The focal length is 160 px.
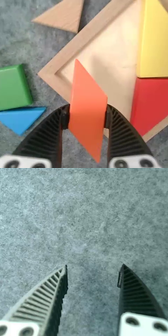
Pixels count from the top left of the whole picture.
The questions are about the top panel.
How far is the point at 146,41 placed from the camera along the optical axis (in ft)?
0.435

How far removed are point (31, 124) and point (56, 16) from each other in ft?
0.316

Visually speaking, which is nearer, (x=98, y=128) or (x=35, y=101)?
(x=98, y=128)

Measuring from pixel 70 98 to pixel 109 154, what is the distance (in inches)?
2.94

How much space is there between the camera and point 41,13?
0.128 m

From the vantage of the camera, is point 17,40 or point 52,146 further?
point 17,40

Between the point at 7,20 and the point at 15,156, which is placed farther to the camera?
the point at 7,20

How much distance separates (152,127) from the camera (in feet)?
0.528

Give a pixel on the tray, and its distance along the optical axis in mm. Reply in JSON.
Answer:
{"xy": [108, 63], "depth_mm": 142}

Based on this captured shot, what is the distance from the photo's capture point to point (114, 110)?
0.115 m

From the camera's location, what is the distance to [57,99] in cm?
15.0

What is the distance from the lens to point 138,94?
14.6cm

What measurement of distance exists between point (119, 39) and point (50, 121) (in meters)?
0.088

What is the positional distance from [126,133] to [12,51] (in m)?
0.110

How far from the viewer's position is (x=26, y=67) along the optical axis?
0.140 m

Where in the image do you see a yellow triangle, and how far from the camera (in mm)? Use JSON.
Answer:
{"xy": [164, 45], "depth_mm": 134}

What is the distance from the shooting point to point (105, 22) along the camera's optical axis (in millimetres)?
130

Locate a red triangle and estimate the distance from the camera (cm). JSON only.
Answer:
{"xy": [161, 101], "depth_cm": 15.0}

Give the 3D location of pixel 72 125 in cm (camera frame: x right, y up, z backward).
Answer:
(-0.8, -2.9, -11.4)

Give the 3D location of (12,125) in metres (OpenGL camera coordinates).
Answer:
(-0.065, -0.037, -0.147)

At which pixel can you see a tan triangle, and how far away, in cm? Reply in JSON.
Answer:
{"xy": [64, 15], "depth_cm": 12.2}
